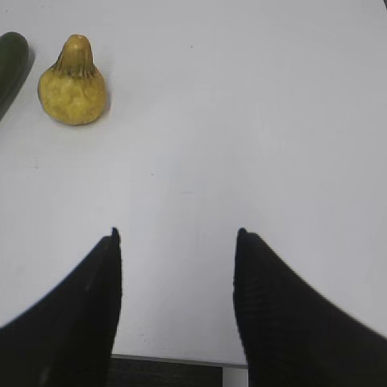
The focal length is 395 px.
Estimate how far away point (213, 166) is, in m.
0.411
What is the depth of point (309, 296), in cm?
8.4
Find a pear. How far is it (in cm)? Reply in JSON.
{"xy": [73, 81], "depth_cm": 38.4}
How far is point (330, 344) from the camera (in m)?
0.067
